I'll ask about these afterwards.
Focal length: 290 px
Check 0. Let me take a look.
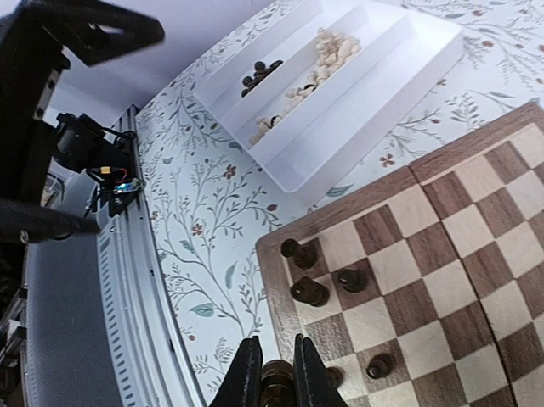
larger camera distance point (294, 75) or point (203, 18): point (203, 18)
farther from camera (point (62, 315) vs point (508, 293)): point (62, 315)
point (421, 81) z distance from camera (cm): 24
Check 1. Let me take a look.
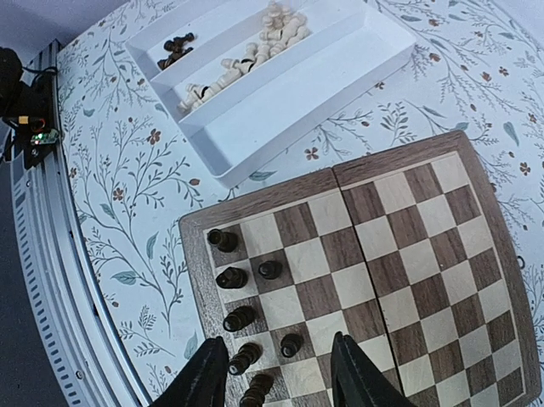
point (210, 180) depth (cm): 28
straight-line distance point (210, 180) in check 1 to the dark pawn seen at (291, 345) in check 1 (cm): 17
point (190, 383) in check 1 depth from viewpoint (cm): 6
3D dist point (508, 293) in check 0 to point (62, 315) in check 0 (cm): 61
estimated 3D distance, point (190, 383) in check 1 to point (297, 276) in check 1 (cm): 16
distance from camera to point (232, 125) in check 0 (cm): 35
